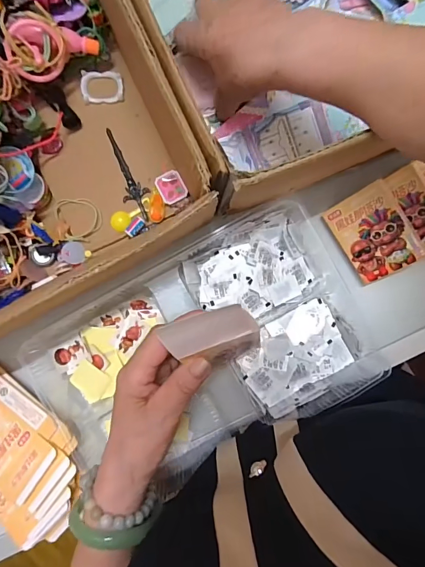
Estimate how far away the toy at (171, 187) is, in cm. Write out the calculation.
Edge pixels: (164, 173), (179, 202)
Actual size ≈ 3.5 cm
Size in pixels = √((179 - 164)² + (202 - 173)²) = 33 px
Focal length ≈ 380 px
Distance = focal length × actual size / size in pixels = 380 × 3.5 / 33 = 40.3 cm
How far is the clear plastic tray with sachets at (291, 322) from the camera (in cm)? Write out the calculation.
Edge pixels: (229, 222), (329, 408)
Actual size ≈ 21.7 cm
Size in pixels = √((329 - 229)² + (408 - 222)²) = 211 px
Distance = focal length × actual size / size in pixels = 380 × 21.7 / 211 = 39.1 cm
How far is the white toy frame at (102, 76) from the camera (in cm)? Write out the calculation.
Edge pixels: (80, 87), (124, 87)
Actual size ≈ 4.5 cm
Size in pixels = 124 - 80 = 44 px
Distance = focal length × actual size / size in pixels = 380 × 4.5 / 44 = 38.9 cm
